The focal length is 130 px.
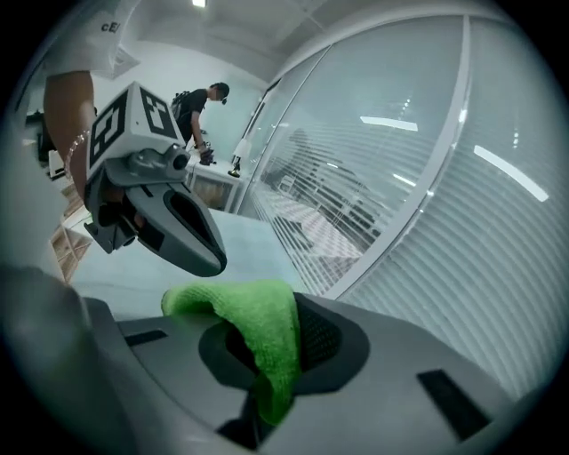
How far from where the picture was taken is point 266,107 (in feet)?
4.72

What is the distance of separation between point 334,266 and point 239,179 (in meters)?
1.27

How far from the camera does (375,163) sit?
0.32 m

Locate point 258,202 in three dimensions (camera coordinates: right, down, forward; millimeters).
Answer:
(-205, -188, 937)

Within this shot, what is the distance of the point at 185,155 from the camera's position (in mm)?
108

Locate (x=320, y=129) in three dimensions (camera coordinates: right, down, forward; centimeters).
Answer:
(15.9, -46.9, 54.0)

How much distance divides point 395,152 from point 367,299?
399 millimetres

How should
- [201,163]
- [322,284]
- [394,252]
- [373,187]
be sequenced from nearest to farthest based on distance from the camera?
[394,252] → [373,187] → [322,284] → [201,163]

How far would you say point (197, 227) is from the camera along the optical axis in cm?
12.7

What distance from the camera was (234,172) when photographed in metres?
1.27

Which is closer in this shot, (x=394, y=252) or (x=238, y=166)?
(x=394, y=252)

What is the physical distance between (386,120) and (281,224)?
1.940 feet

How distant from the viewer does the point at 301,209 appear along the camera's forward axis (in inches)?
22.13

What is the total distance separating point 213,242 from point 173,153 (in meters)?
0.10

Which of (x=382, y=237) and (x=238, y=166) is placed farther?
(x=238, y=166)

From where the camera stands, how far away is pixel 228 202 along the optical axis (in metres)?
1.39

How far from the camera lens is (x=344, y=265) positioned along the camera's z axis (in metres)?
0.35

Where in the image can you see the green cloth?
(253, 307)
